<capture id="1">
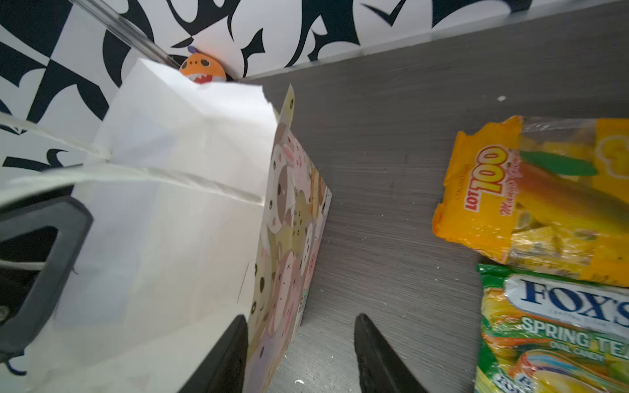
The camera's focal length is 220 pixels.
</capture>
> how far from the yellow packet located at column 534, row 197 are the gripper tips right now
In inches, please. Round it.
The straight-line distance between the gripper tips and the yellow packet located at column 534, row 197 is 10 inches.
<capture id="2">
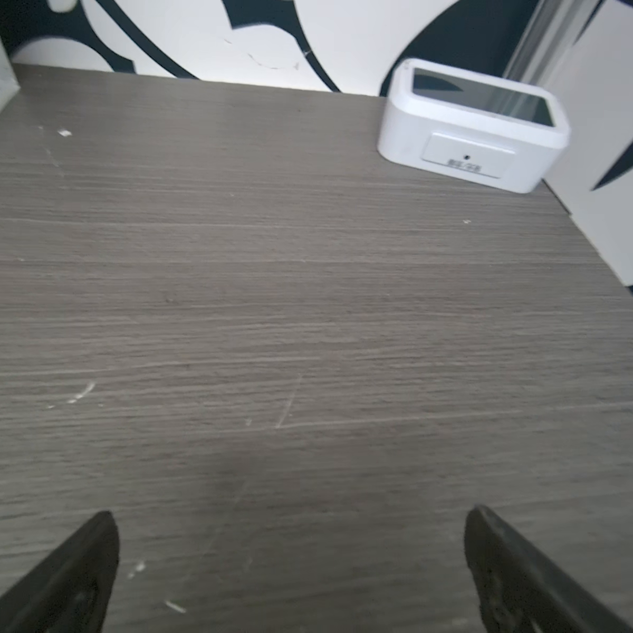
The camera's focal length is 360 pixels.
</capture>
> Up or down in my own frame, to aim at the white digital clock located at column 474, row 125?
To point straight at the white digital clock located at column 474, row 125, the robot's hand shifts in its camera picture up.
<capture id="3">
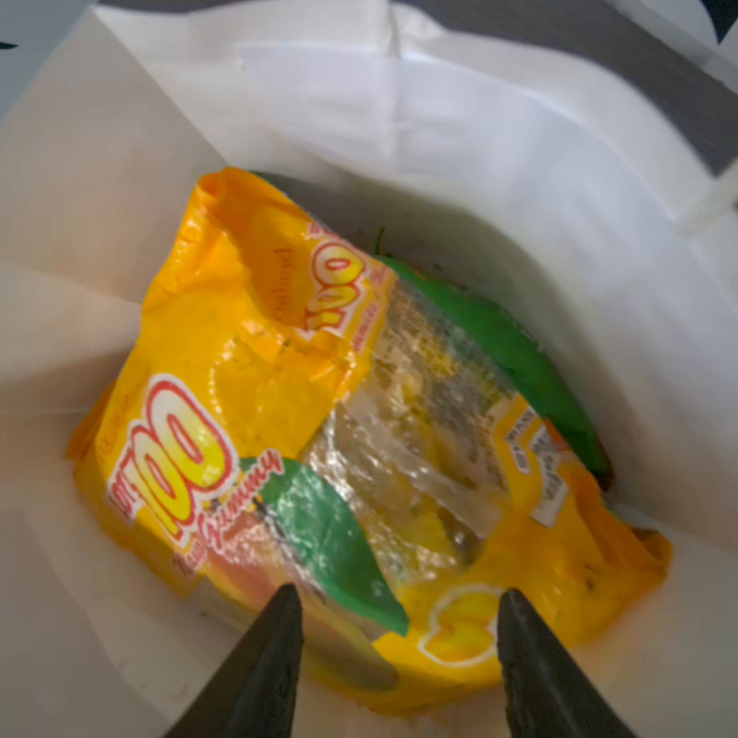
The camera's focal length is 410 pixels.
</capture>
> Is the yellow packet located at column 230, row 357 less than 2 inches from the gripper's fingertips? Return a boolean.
false
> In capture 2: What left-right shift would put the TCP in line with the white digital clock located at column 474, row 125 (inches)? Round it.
Seen from the wrist camera, the white digital clock located at column 474, row 125 is offset from the fingertips by 5 inches to the right.
